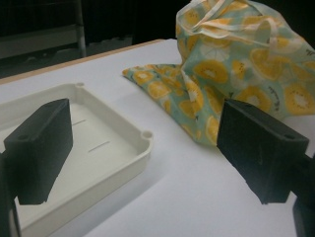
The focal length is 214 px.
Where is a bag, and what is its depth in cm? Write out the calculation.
Location: (242, 74)
Edge pixels: (175, 20), (281, 119)
Size in pixels = √((281 - 175)² + (119 - 20)²) = 145 px
True size ≈ 20.0 cm
Distance from the camera = focal length · true size / size in pixels = 214 · 20.0 / 145 = 29.5 cm
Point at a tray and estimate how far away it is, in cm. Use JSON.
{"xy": [147, 135], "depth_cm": 27.4}
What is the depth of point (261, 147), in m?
0.079
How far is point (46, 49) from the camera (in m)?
2.165
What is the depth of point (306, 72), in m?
0.262
